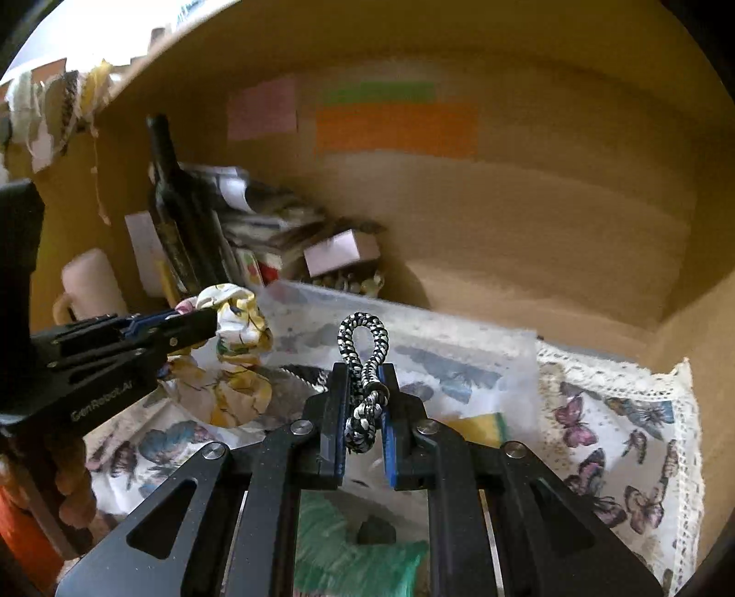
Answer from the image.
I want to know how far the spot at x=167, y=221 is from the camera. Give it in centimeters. 25.7 cm
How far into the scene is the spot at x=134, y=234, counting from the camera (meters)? 0.322 m
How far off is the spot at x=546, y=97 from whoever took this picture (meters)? 0.189 m
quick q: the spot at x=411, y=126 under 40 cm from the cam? Yes
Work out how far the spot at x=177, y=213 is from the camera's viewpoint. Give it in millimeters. 259 mm
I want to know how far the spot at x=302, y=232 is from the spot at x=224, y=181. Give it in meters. 0.114 m
